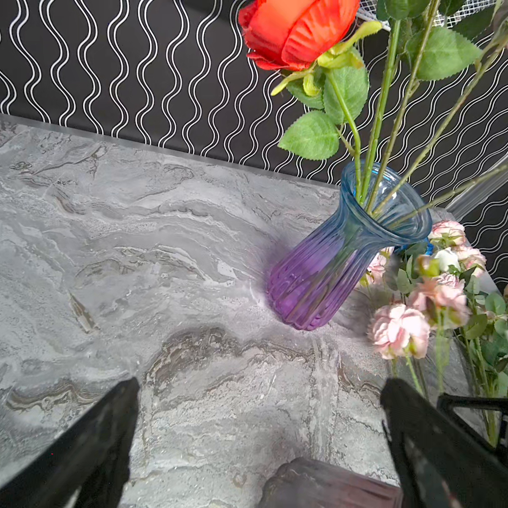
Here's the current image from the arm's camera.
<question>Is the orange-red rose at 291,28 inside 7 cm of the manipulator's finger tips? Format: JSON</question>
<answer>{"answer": false}</answer>
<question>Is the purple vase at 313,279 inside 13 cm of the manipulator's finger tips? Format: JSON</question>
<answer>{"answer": false}</answer>
